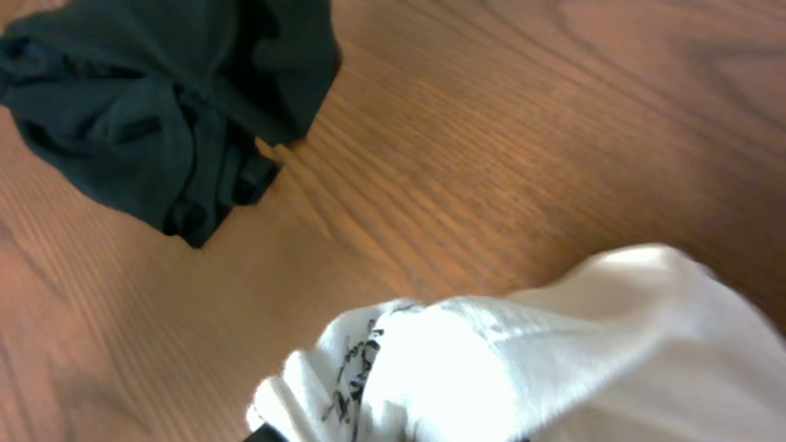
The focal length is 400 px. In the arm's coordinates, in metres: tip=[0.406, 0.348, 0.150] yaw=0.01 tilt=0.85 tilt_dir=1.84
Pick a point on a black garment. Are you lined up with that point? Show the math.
Black garment: pixel (149, 81)
Spot straight below the gripper: (463, 375)
Gap right in the picture ≈ -0.237 m
Gap up in the picture ≈ 0.221 m
Picture right, in the arm's axes = (cos(yaw), sin(yaw)) = (cos(0.01), sin(0.01)) = (1.000, 0.010)
Picture up, in the arm's axes = (-sin(yaw), cos(yaw)) = (-0.010, 1.000)
Move = gap right · picture right + gap up · picture up = -0.237 · (1.000, 0.010) + 0.221 · (-0.010, 1.000) = (-0.239, 0.219) m
Target = tip + move = (0.406, 0.348) + (-0.239, 0.219) = (0.167, 0.567) m
Distance to move = √((-0.239)² + 0.219²) = 0.324 m
Lined up (within 0.02 m)? 0.324 ≥ 0.02, so no
